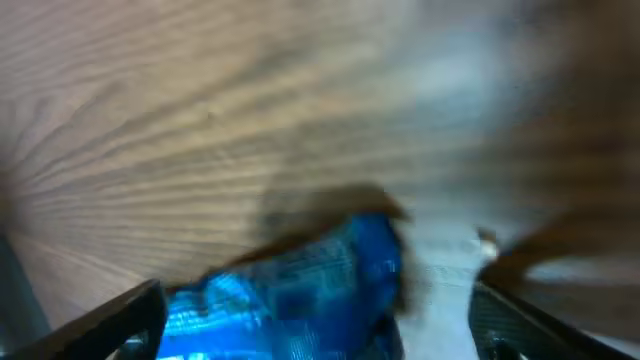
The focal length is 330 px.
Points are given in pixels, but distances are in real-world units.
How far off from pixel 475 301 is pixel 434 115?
0.054 metres

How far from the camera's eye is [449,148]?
0.086 metres

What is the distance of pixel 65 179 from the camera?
0.699 ft

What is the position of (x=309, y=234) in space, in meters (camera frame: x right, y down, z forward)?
(-0.003, 0.021, 0.122)

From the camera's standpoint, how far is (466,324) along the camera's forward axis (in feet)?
0.334

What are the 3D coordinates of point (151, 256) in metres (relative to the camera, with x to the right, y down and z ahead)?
(-0.098, 0.046, 0.190)

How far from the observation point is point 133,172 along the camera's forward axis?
0.168 metres

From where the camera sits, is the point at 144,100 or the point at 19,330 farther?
the point at 19,330

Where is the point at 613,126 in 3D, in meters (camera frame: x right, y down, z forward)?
(0.063, -0.011, 0.068)

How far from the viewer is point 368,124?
0.312 feet

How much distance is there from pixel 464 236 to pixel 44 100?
0.770 ft

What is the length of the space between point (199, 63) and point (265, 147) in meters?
0.040

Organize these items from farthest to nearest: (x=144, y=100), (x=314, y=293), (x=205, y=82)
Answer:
(x=144, y=100), (x=205, y=82), (x=314, y=293)

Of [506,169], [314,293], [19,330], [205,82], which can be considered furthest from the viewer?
[19,330]

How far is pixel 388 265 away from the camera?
10.4 centimetres

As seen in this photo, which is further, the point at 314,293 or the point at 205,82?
the point at 205,82

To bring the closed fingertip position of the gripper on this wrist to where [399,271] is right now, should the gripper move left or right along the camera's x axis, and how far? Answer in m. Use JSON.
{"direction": "right", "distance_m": 0.027}

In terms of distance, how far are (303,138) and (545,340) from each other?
8.1cm

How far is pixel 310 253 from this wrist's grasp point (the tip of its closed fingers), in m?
0.019

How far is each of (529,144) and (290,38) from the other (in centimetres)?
7.1

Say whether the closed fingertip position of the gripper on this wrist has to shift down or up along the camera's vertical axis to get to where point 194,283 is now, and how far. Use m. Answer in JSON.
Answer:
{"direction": "down", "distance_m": 0.022}

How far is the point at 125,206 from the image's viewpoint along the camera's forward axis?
18.5cm

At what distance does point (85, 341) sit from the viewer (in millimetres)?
63

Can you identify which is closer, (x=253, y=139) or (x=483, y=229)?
(x=483, y=229)

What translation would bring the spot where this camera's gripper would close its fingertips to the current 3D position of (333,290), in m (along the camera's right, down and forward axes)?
(0.005, 0.000, 0.005)

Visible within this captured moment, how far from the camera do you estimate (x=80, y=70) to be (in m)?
0.160

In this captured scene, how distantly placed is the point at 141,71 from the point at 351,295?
0.124 meters
